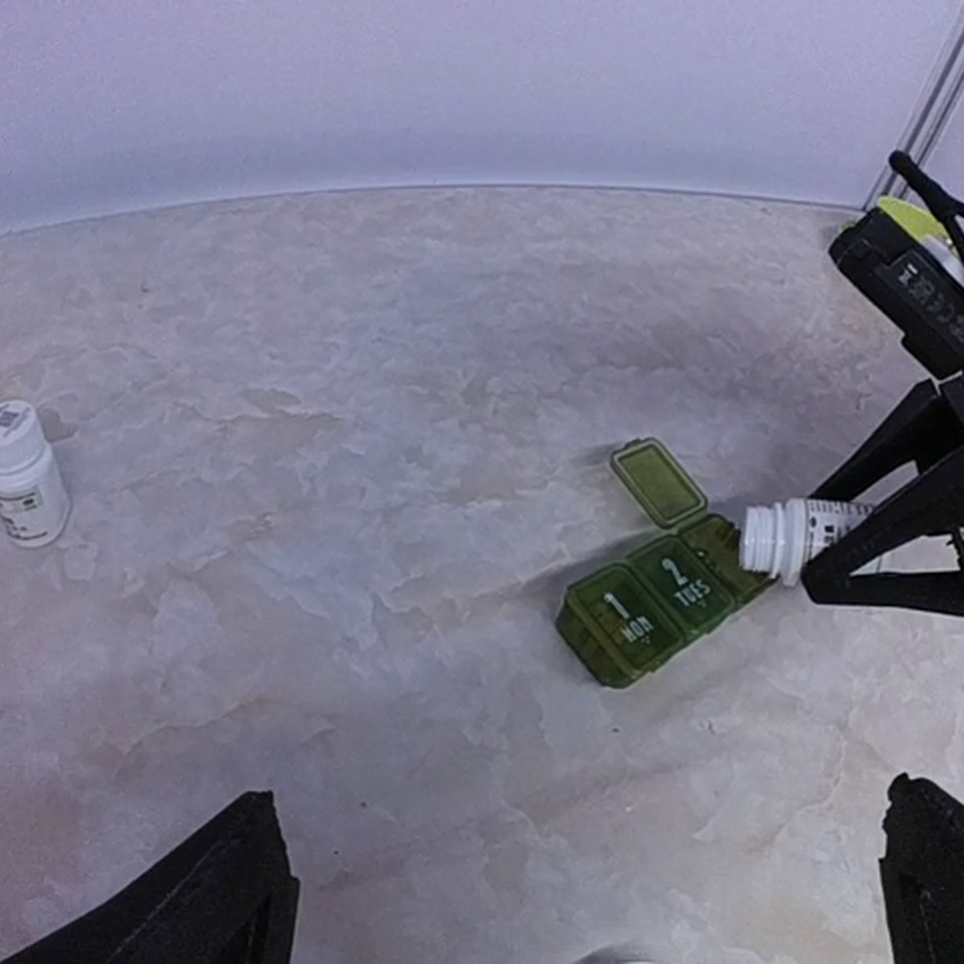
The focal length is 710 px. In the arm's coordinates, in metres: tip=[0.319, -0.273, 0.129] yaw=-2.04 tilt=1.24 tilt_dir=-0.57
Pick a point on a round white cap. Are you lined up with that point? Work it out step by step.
Round white cap: at (9, 440)
Going straight down, the gripper lands at: (470, 936)
Error right in the image ≈ -0.181 m
Error up in the image ≈ 0.114 m
Image right, in the arm's axes = (cos(yaw), sin(yaw)) = (cos(-2.04), sin(-2.04)) = (-0.452, -0.892)
Image up, in the arm's axes = (-sin(yaw), cos(yaw)) = (0.892, -0.452)
Move = error right × image right + error up × image up = -0.181 × (-0.452, -0.892) + 0.114 × (0.892, -0.452) = (0.183, 0.110) m
New position = tip + move = (0.319, -0.273) + (0.183, 0.110) = (0.502, -0.163) m
Distance to move = √(0.183² + 0.110²) = 0.214 m
Lined up (within 0.02 m)? 0.214 ≥ 0.02, so no
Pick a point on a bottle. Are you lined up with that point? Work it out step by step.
Bottle: at (23, 476)
Going straight down, the gripper lands at: (470, 936)
Error right in the image ≈ -0.178 m
Error up in the image ≈ 0.112 m
Image right, in the arm's axes = (cos(yaw), sin(yaw)) = (cos(-2.04), sin(-2.04)) = (-0.452, -0.892)
Image up, in the arm's axes = (-sin(yaw), cos(yaw)) = (0.892, -0.452)
Move = error right × image right + error up × image up = -0.178 × (-0.452, -0.892) + 0.112 × (0.892, -0.452) = (0.180, 0.108) m
New position = tip + move = (0.319, -0.273) + (0.180, 0.108) = (0.499, -0.165) m
Distance to move = √(0.180² + 0.108²) = 0.210 m
Lined up (within 0.02 m)? 0.210 ≥ 0.02, so no
